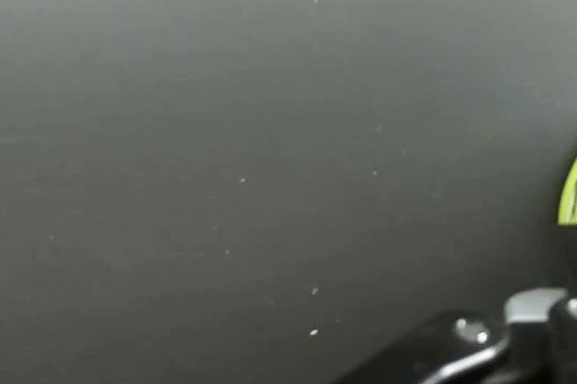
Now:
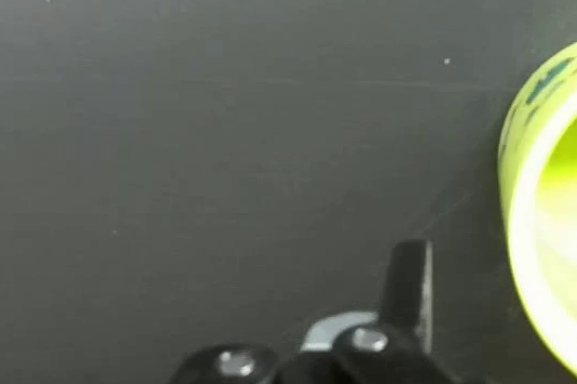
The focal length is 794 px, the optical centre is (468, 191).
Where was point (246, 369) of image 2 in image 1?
on the gripper
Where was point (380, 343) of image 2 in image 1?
on the gripper
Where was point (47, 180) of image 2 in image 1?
out of view
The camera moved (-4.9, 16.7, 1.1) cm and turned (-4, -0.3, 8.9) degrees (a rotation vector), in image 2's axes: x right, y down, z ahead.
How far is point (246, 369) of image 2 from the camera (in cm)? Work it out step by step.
In image 1: it moves with the camera, so can't triangulate
Depth ≈ 10.9 cm
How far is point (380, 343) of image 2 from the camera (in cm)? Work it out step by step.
In image 1: it moves with the camera, so can't triangulate
Depth ≈ 11.8 cm
